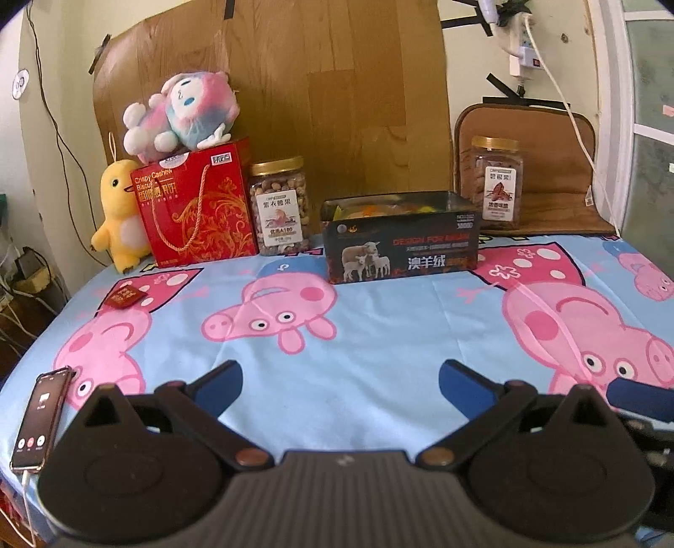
> How distant is the dark open box @ 400,240 from the pink plush @ 185,112?
39.6 centimetres
> Does the gap between the lens and the brown cushion @ 548,169 exceed 100 centimetres?
no
> How far is the nut jar @ 280,207 from me, looking through this camera?
46.9 centimetres
> Give me the depth of the dark open box @ 400,240.
37.4 centimetres
> Is point 316,342 or is the red gift box @ 194,211 the farther one from the camera?
the red gift box @ 194,211
> In terms of distance from the camera, does point 464,278 exceed the yellow duck toy @ 118,215?
no
